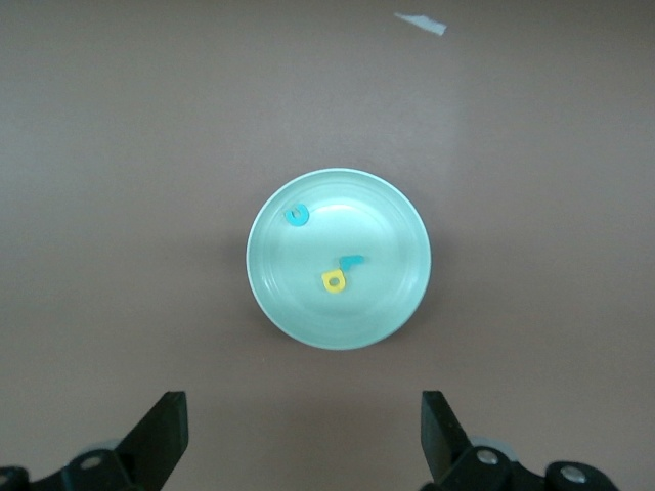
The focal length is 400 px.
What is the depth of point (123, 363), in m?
0.48
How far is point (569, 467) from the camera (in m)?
0.10
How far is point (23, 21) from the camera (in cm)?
42.5
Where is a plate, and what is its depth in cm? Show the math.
Position in the image: (338, 255)
Edge pixels: (247, 259), (430, 259)
Apparent size = 430 − 247 = 183 px
Physical size ≈ 19.7 cm
Distance from the camera = focal length × physical size / apparent size = 400 × 19.7 / 183 = 43.1 cm
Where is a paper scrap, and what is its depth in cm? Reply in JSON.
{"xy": [422, 20], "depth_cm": 41.0}
